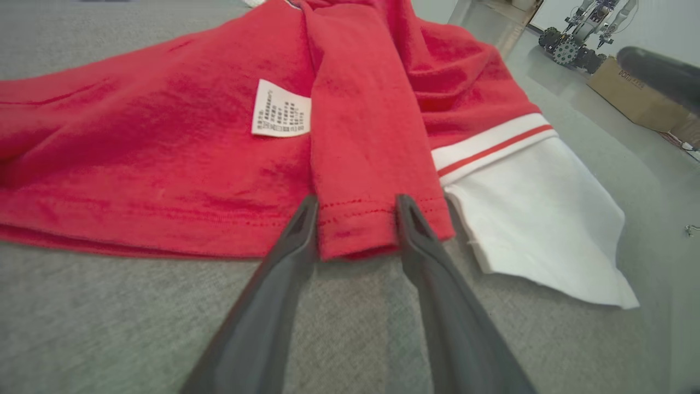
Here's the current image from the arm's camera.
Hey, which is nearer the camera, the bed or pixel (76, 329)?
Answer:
not in frame
